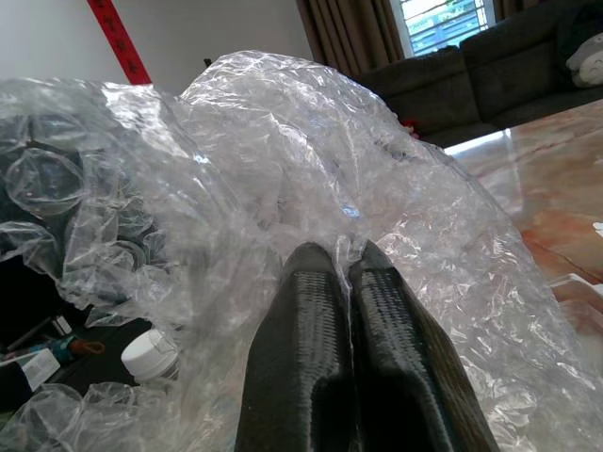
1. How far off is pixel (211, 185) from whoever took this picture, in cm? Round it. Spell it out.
Eleven centimetres.
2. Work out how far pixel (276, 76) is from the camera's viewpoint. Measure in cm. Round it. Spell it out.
Fourteen centimetres.
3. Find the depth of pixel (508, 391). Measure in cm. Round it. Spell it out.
Nine centimetres.
